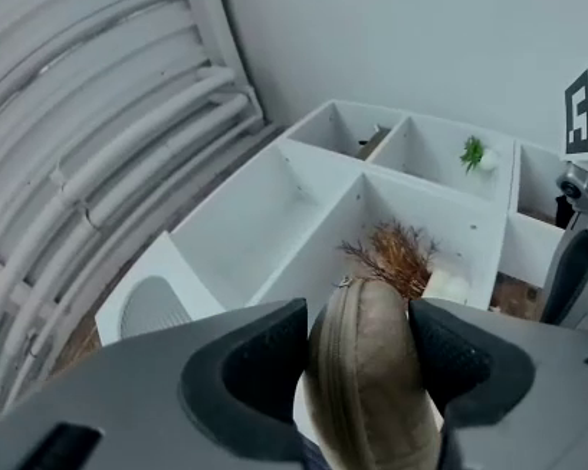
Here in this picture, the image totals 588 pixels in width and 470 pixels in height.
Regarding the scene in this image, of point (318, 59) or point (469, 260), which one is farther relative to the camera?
point (318, 59)

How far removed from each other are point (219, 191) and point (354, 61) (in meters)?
0.715

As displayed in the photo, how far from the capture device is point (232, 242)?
2.282ft

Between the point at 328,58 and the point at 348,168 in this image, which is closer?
the point at 348,168

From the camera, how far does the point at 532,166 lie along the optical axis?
1.105 ft

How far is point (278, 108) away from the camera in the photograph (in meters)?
1.313

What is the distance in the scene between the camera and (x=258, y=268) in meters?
0.704

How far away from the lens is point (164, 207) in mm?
1214

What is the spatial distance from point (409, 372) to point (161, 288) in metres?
0.513

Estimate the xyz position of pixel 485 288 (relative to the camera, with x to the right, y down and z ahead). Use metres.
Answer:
(0.278, 0.096, 0.249)

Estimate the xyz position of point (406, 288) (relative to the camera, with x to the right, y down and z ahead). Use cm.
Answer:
(21.0, 11.1, 38.4)

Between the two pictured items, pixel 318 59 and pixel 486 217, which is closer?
pixel 486 217

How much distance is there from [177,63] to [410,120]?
145.9 cm

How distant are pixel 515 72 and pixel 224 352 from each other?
827 mm

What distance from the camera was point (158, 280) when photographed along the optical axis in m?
0.475

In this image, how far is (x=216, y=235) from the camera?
0.647m

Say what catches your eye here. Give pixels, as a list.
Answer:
- case [375, 404]

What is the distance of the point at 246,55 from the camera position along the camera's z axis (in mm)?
1106
